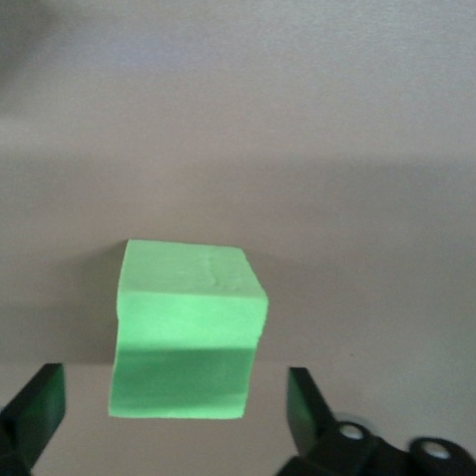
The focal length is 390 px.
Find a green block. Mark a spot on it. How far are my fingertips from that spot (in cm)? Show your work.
Where the fingertips would meet: at (176, 387), depth ≈ 16.4 cm
Green block: at (186, 331), depth ≈ 13.3 cm
Forward = object depth - fingertip depth = 13.3 - 16.4 = -3.1 cm
Right of the fingertips ≈ 0.5 cm
Down from the fingertips ≈ -3.1 cm
Total distance = sqrt(forward^2 + right^2 + down^2) = sqrt((-3.1)^2 + 0.5^2 + (-3.1)^2) = 4.4 cm
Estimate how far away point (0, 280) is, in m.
0.200
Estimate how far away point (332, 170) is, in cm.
19.1
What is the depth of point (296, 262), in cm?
20.9
